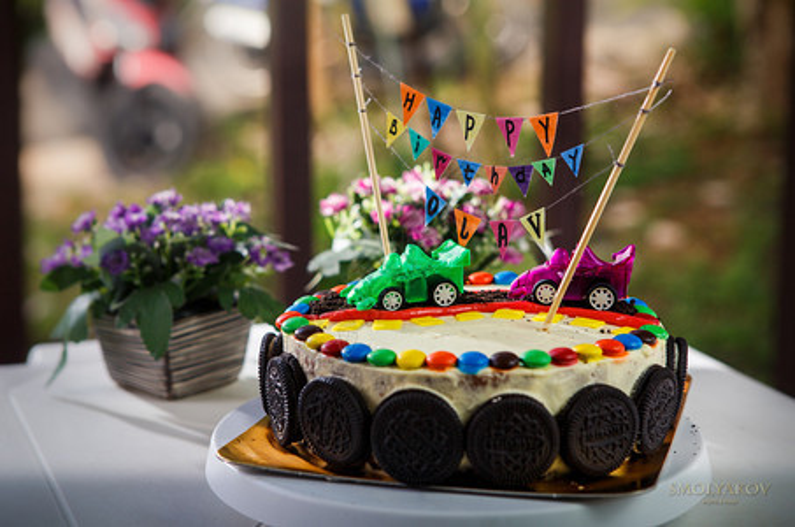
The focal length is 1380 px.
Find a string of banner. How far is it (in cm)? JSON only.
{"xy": [490, 171], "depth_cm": 73.3}
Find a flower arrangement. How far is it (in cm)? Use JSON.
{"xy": [162, 266], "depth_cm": 84.8}
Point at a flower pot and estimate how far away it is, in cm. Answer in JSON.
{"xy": [185, 355], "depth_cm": 84.0}
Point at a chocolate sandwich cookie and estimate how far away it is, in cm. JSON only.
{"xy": [416, 438], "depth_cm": 64.5}
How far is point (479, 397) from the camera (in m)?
0.647
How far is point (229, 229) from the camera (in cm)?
86.3
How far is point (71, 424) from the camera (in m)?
0.811
